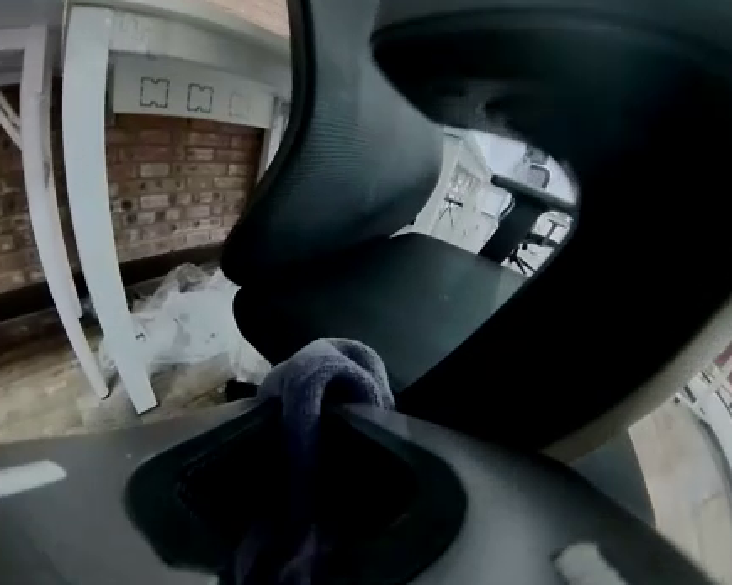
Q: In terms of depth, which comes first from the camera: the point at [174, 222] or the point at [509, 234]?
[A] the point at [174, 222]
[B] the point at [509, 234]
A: B
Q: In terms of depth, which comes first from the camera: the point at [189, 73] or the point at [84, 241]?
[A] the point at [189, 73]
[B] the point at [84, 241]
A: B
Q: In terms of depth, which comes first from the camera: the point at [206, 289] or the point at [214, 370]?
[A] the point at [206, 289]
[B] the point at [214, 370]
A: B
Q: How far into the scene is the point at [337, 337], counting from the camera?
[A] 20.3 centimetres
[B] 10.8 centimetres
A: A
